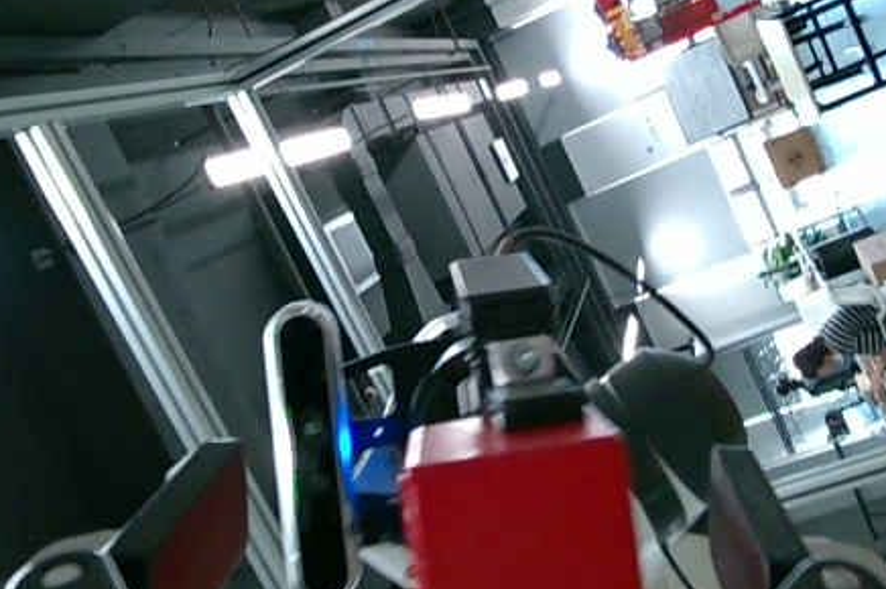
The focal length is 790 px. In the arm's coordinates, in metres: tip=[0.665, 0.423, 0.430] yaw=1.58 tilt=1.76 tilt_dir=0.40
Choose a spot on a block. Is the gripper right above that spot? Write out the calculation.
Block: at (523, 541)
Where the gripper would land: right of the picture
Gap right in the picture ≈ 0.040 m, ignoring height (the point only appears left of the landing spot because of the viewpoint)
Gap up in the picture ≈ -0.009 m
Picture right, in the arm's axes = (cos(yaw), sin(yaw)) = (cos(1.58), sin(1.58)) = (-0.009, 1.000)
Picture up, in the arm's axes = (-sin(yaw), cos(yaw)) = (-1.000, -0.009)
Move = gap right × picture right + gap up × picture up = 0.040 × (-0.009, 1.000) + (-0.009) × (-1.000, -0.009) = (0.009, 0.040) m
New position = tip + move = (0.665, 0.423) + (0.009, 0.040) = (0.674, 0.463) m
Length of the move = √(0.009² + 0.040²) = 0.041 m
Lined up (within 0.02 m)? 0.041 ≥ 0.02, so no
